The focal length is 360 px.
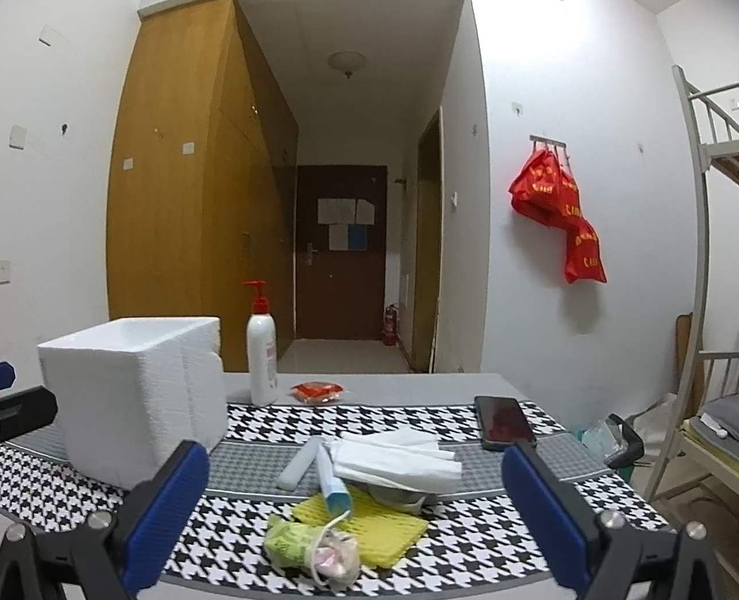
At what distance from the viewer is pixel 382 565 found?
21.8 cm

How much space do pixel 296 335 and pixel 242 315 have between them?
197.5 cm

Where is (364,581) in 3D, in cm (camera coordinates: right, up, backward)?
(-0.2, -21.1, -20.4)

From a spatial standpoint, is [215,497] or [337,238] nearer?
[215,497]

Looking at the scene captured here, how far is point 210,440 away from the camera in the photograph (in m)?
0.38

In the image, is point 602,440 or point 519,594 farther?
point 602,440

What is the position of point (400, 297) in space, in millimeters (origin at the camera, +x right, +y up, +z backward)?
(342, 27, -3926)

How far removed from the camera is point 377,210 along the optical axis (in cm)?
396.9

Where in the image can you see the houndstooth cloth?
(251, 561)

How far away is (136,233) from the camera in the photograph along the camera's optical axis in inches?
57.03

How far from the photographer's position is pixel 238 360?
80.59 inches

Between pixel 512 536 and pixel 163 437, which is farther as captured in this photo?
pixel 163 437

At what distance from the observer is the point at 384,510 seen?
280 millimetres

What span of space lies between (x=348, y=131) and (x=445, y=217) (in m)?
2.38

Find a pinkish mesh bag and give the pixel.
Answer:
[334,555]

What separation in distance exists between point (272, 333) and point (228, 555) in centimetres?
36.0

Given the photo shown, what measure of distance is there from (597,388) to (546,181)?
3.485ft

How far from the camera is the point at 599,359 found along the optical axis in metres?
1.50

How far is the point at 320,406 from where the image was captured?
53.7 centimetres
